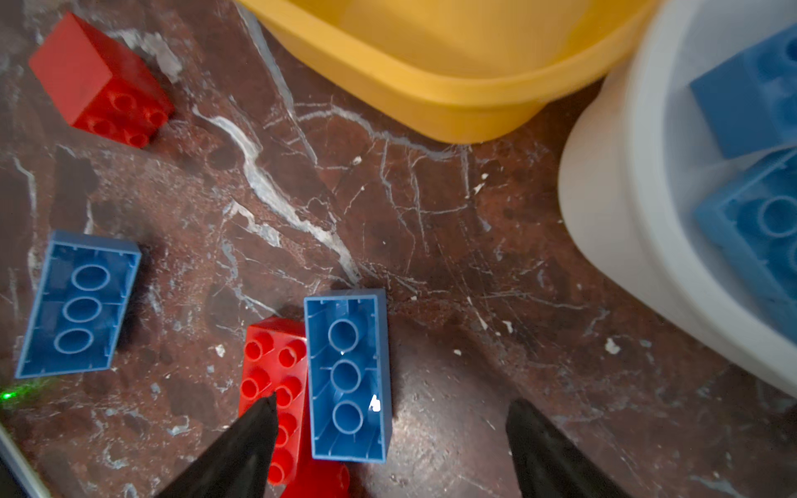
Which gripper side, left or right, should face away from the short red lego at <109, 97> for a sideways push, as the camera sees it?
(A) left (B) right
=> B
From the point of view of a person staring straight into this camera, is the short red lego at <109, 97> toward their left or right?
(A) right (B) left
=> A
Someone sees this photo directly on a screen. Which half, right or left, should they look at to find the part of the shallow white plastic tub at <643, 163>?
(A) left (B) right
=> B
